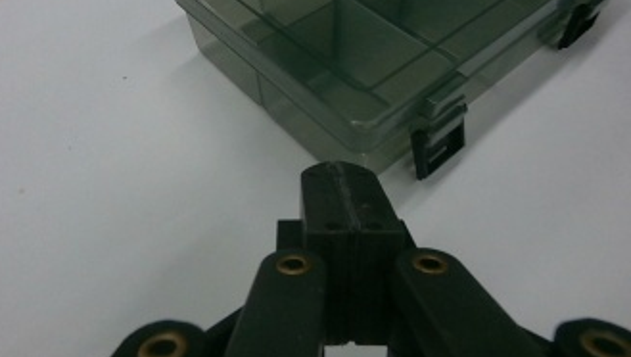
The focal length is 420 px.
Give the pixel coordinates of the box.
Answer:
(403,25)

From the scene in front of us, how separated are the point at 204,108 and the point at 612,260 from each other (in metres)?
0.19

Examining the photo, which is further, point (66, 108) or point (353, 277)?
point (66, 108)

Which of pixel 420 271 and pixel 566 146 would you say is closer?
pixel 420 271

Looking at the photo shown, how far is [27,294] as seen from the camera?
0.16m

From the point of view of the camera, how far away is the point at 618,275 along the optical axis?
0.16 metres

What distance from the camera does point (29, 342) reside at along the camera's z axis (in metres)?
0.15

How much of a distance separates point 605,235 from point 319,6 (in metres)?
0.15

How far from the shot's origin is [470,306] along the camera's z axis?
62mm

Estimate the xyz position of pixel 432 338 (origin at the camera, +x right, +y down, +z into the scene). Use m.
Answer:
(0.016, 0.022, 0.059)

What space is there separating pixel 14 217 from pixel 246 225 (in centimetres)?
10.3

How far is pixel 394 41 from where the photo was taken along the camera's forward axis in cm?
16.8

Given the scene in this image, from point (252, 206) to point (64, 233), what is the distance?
81 millimetres

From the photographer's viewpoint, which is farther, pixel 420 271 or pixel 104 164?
pixel 104 164

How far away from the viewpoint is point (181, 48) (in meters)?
0.24

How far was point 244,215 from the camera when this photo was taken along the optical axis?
0.18m

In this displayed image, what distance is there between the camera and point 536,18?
0.587 ft

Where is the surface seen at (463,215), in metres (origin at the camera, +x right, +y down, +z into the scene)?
(0.061, 0.015, 0.174)
